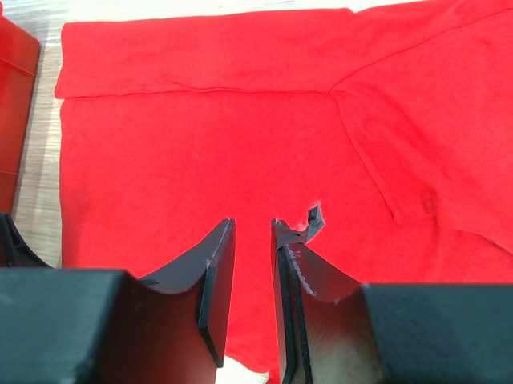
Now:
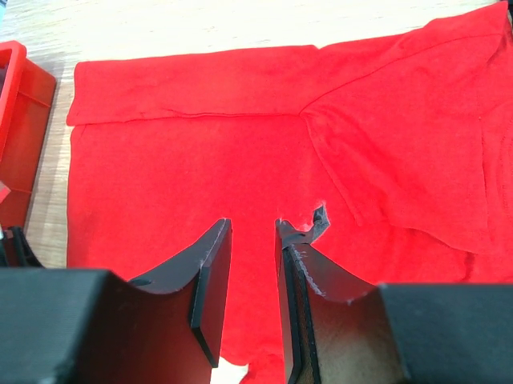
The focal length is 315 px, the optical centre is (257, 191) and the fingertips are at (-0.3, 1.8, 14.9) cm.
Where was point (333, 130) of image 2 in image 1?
[370, 112]
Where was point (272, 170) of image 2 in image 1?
[295, 157]
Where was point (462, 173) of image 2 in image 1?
out of view
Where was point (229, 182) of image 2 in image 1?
[245, 168]
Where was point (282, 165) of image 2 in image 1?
[307, 151]
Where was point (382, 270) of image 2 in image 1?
[423, 273]
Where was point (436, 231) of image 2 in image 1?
[489, 232]
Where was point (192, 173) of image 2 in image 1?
[202, 156]
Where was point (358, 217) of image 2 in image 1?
[398, 213]
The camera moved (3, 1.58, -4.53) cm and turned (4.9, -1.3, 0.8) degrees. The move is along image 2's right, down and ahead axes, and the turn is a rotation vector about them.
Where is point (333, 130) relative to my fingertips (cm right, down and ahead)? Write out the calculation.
Match in image 1: (370, 112)
Lens distortion: small
Corrected for the turn = (370, 112) rotated by (-4.9, 1.3, -0.8) degrees = (375, 138)
Shift in x = 375 - 333 = 42 px
Pixels from centre = 375 - 257 = 118 px
Depth = (focal length · move right - pixels from centre · move ahead) / shift = (315 · 3 - 118 · (-4.53)) / 42 = (945 - (-534.54)) / 42 = 1479.54 / 42 = 35.2 cm
Right of the camera = (x - centre x) · depth / focal length = (333 - 257) · 35.2 / 315 = 8.5 cm
Down from the camera = (y - centre y) · depth / focal length = (130 - 191) · 35.2 / 315 = -6.8 cm
From the fingertips = (right, down, depth) - fingertips = (8.5, -6.8, 35.2) - (-0.3, 1.8, 14.9) = (8.8, -8.6, 20.3) cm
If I closed now, would that point be between the fingertips? no
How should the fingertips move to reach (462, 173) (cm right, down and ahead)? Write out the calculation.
Match in image 1: out of view, so can't triangulate
Depth ≈ 29.6 cm
Right of the camera ≈ 19.5 cm
Down from the camera ≈ -1.8 cm
From the fingertips = (right, down, depth) - fingertips = (19.5, -1.8, 29.6) - (-0.3, 1.8, 14.9) = (19.8, -3.6, 14.7) cm
If I closed now, would that point be between the fingertips? no
